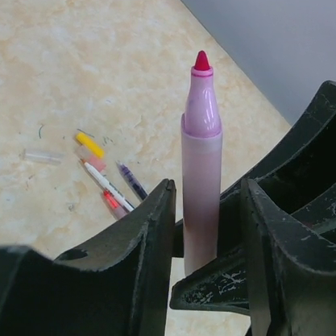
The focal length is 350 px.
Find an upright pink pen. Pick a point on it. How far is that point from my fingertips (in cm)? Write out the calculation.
Where the fingertips would meet: pixel (207, 188), depth: about 14.9 cm
Upright pink pen: pixel (201, 167), depth: about 12.3 cm
Ahead = object depth - fingertip depth = 12.3 - 14.9 = -2.6 cm
Right of the fingertips: about -0.2 cm
Down from the fingertips: about -1.1 cm
Distance = sqrt(ahead^2 + right^2 + down^2) = sqrt((-2.6)^2 + (-0.2)^2 + (-1.1)^2) = 2.8 cm
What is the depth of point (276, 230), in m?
0.091
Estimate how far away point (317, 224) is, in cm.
13.7
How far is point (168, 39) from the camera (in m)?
0.634
